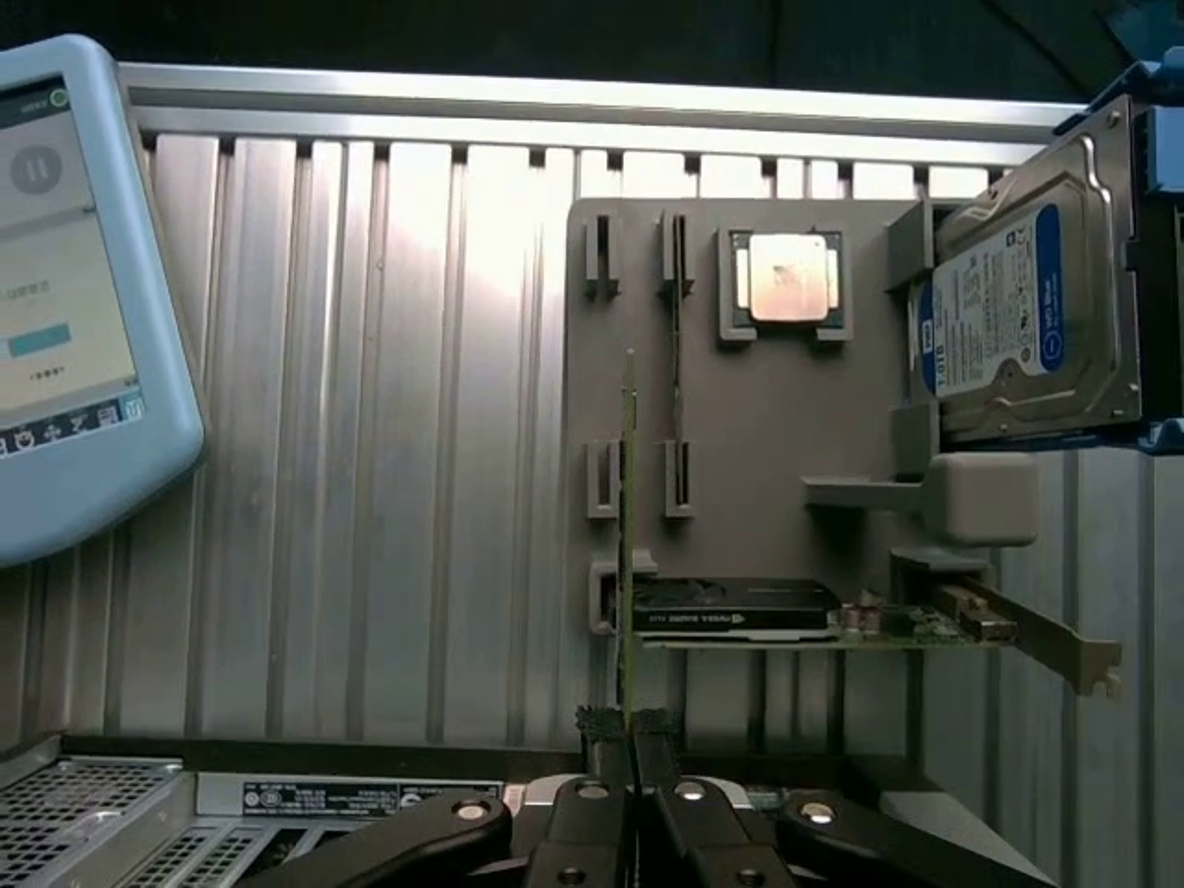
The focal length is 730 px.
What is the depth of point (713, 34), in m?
1.265
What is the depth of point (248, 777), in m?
0.336
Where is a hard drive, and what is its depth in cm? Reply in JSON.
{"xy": [1033, 350], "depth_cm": 25.9}
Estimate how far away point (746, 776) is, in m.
0.342
